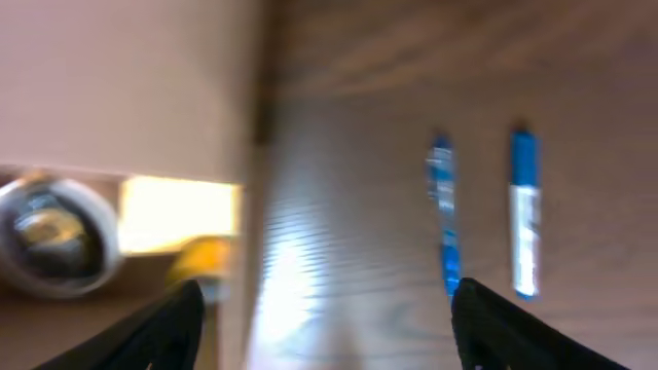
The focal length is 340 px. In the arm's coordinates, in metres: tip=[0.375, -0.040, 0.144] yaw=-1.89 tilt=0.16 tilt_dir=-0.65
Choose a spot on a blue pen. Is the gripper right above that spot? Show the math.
Blue pen: at (442, 157)
Spot straight below the gripper: (315, 172)
Error right in the picture: about 0.093 m
Error up in the picture: about 0.011 m
Picture right, in the arm's axes = (cos(yaw), sin(yaw)) = (cos(-1.89), sin(-1.89)) = (-0.314, -0.949)
Picture up, in the arm's axes = (-sin(yaw), cos(yaw)) = (0.949, -0.314)
Move = error right * picture right + error up * picture up = 0.093 * (-0.314, -0.949) + 0.011 * (0.949, -0.314) = (-0.019, -0.092) m
New position = tip + move = (0.375, -0.040) + (-0.019, -0.092) = (0.356, -0.132) m
Distance to move = sqrt((-0.019)^2 + (-0.092)^2) = 0.094 m
Lined up (within 0.02 m)? 0.094 >= 0.02, so no
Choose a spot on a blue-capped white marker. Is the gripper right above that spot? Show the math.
Blue-capped white marker: at (524, 189)
Spot straight below the gripper: (315, 172)
Error right in the picture: about 0.152 m
Error up in the picture: about -0.010 m
Picture right, in the arm's axes = (cos(yaw), sin(yaw)) = (cos(-1.89), sin(-1.89)) = (-0.314, -0.949)
Picture up, in the arm's axes = (-sin(yaw), cos(yaw)) = (0.949, -0.314)
Move = error right * picture right + error up * picture up = 0.152 * (-0.314, -0.949) + (-0.010) * (0.949, -0.314) = (-0.057, -0.141) m
New position = tip + move = (0.375, -0.040) + (-0.057, -0.141) = (0.318, -0.181) m
Distance to move = sqrt((-0.057)^2 + (-0.141)^2) = 0.152 m
Lined up (within 0.02 m)? 0.152 >= 0.02, so no
